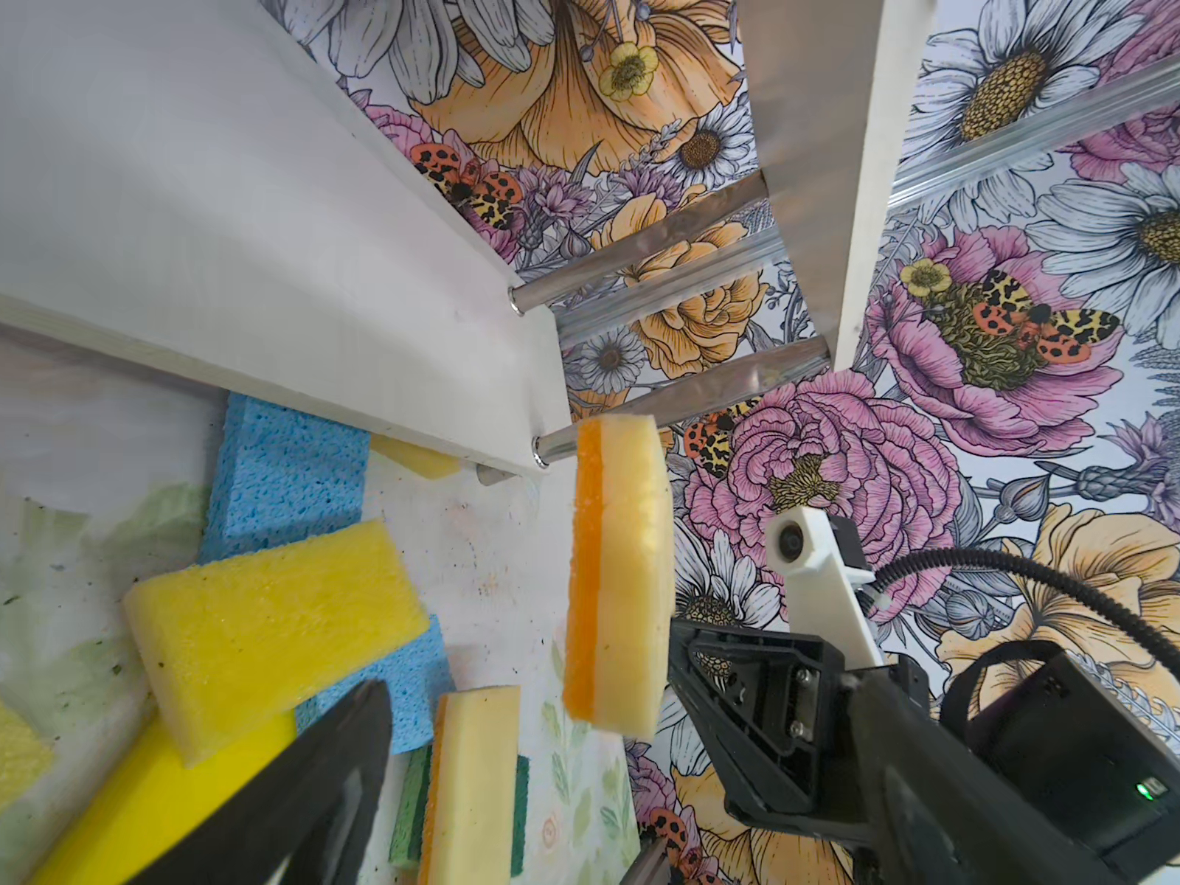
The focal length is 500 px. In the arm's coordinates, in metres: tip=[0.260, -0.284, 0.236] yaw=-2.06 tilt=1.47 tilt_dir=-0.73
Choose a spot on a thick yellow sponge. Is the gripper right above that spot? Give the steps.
Thick yellow sponge: at (251, 628)
Where the gripper would land: (82, 806)
Offset right in the image: about 0.030 m
Offset up in the image: about 0.069 m
Image right, in the arm's axes = (cos(yaw), sin(yaw)) = (cos(-2.06), sin(-2.06)) = (-0.470, -0.883)
Image up, in the arm's axes = (-sin(yaw), cos(yaw)) = (0.883, -0.470)
Move = offset right * image right + offset up * image up = 0.030 * (-0.470, -0.883) + 0.069 * (0.883, -0.470) = (0.047, -0.059) m
Target = tip + move = (0.260, -0.284) + (0.047, -0.059) = (0.307, -0.343) m
Distance to move = sqrt(0.047^2 + (-0.059)^2) = 0.075 m
Lined up (within 0.02 m)? 0.075 >= 0.02, so no
